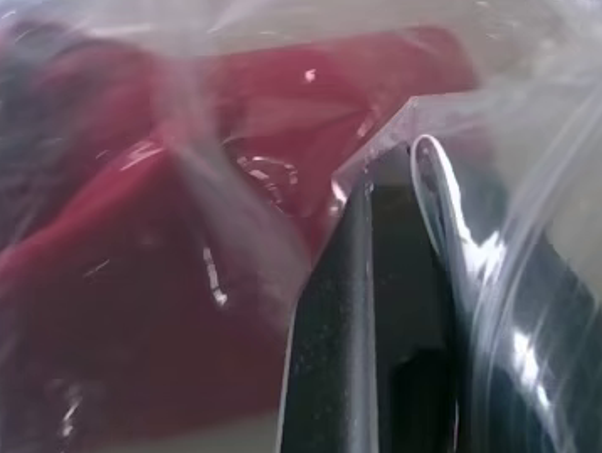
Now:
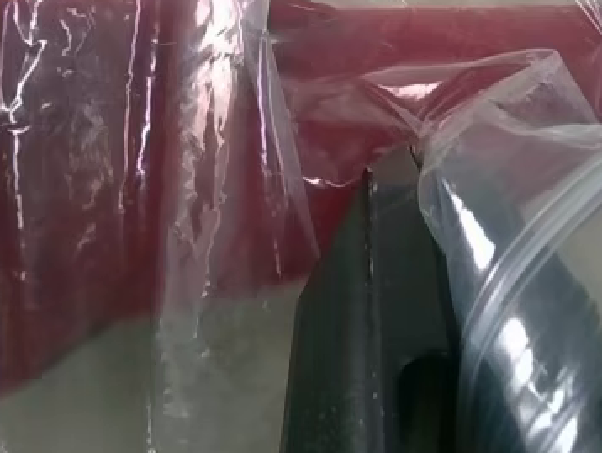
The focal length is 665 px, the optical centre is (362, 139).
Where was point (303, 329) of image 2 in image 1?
on the gripper
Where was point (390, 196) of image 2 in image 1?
on the gripper
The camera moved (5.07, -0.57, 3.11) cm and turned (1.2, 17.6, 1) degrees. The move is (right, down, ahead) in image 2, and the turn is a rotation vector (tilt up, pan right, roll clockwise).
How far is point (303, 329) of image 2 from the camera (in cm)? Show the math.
Match in image 1: it moves with the camera, so can't triangulate
Depth by eye ≈ 6.5 cm
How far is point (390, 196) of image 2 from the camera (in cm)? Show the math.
Match in image 1: it moves with the camera, so can't triangulate
Depth by eye ≈ 7.3 cm
